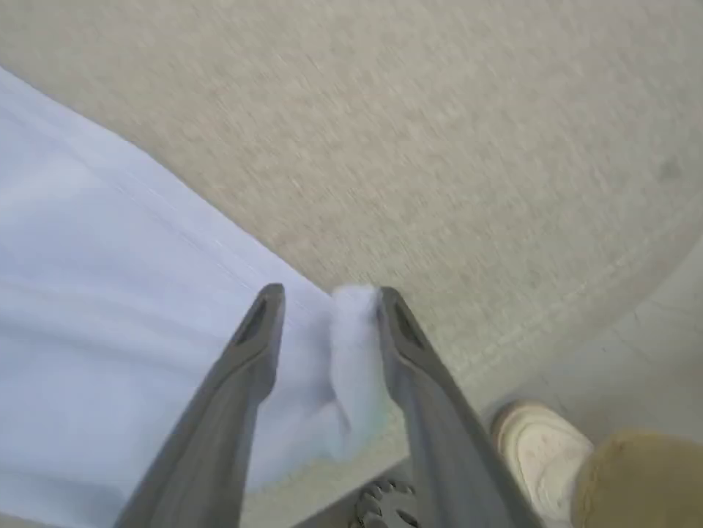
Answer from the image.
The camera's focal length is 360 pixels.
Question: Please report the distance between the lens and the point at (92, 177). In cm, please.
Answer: Roughly 12.4 centimetres from the viewpoint.

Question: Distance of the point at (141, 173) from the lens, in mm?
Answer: Maybe 126 millimetres.

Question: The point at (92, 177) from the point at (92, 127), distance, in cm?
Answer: 2.4 centimetres

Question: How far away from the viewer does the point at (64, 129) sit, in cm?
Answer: Roughly 12.8 centimetres.

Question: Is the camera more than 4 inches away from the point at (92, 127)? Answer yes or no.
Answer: yes

